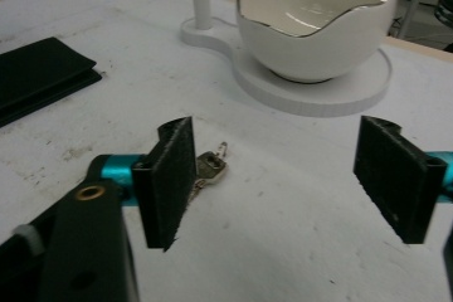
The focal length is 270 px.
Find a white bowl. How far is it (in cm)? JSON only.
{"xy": [310, 38], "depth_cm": 19.8}
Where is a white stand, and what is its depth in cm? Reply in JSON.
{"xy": [347, 95], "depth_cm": 24.9}
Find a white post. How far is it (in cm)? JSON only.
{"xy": [201, 24], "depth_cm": 33.2}
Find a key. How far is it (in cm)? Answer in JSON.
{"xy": [212, 166], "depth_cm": 19.6}
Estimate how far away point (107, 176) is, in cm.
8.1
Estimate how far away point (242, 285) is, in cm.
14.9
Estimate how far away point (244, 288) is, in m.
0.15
